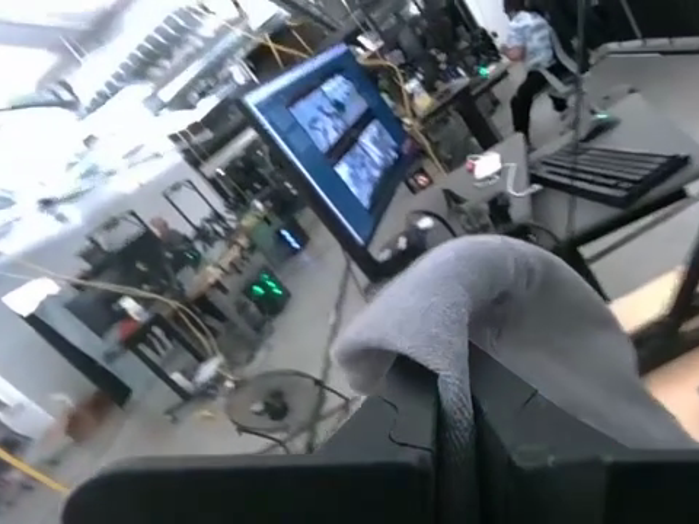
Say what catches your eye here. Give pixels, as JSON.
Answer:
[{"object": "cap", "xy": [503, 315]}]

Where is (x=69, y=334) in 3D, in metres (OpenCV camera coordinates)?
(-2.782, 0.721, 4.903)

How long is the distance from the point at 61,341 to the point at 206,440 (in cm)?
231.9

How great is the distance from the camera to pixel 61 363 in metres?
5.316

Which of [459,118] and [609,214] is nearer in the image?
[609,214]

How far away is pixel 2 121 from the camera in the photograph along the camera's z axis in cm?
470.5

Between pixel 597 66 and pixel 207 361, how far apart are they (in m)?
5.259

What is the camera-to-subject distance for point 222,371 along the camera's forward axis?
478.1cm

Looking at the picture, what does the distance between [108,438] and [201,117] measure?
375.0 cm

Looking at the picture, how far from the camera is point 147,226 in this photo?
5377 mm

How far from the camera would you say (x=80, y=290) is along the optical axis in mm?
4667

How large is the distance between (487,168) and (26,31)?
482.3 centimetres

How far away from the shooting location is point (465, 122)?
3507 mm

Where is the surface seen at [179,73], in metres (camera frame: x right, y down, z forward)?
(-1.772, -1.983, 5.114)

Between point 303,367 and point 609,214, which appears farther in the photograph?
point 303,367

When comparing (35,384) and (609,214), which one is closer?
(609,214)

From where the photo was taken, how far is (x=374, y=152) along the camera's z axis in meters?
1.310

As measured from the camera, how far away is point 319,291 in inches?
204.80
